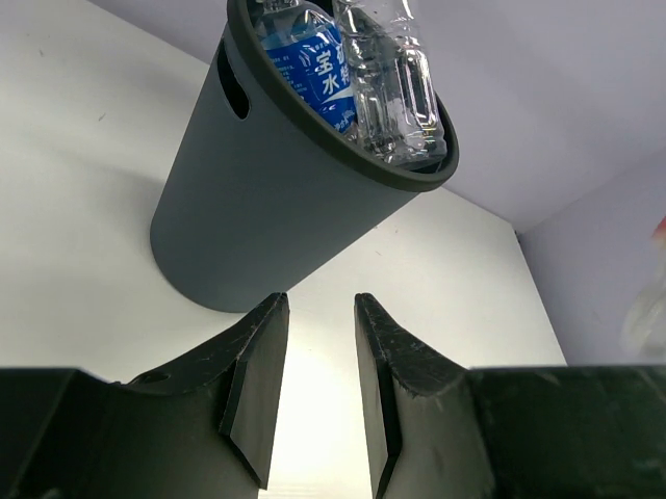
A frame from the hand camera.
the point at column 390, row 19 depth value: 283 millimetres
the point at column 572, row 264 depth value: 870 millimetres
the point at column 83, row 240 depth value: 354 millimetres
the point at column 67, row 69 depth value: 438 millimetres
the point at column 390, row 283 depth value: 583 millimetres
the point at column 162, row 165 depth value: 446 millimetres
